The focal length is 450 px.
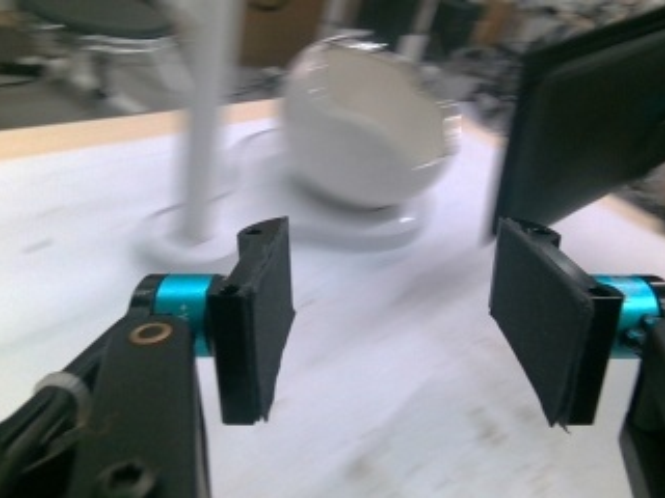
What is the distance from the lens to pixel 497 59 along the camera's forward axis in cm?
343.8

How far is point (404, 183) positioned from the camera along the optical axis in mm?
306

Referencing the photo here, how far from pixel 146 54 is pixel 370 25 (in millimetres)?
1422

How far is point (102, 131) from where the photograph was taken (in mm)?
370

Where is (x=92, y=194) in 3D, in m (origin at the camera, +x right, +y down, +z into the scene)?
(-0.156, -0.036, 0.301)

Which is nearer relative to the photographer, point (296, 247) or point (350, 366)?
point (350, 366)

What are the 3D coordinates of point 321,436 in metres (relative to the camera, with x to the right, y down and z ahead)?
(-0.005, 0.086, 0.205)

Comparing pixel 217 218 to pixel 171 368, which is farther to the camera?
pixel 217 218

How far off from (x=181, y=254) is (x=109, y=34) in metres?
0.892

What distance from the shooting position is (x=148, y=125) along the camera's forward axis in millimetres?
393

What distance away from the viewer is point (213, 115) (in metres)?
0.227

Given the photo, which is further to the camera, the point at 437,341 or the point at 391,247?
the point at 391,247

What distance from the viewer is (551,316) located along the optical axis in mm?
82

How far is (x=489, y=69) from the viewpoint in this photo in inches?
136.44

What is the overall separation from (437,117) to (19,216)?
11.53 inches

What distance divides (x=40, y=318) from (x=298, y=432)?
0.133m

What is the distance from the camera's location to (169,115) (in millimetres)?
421
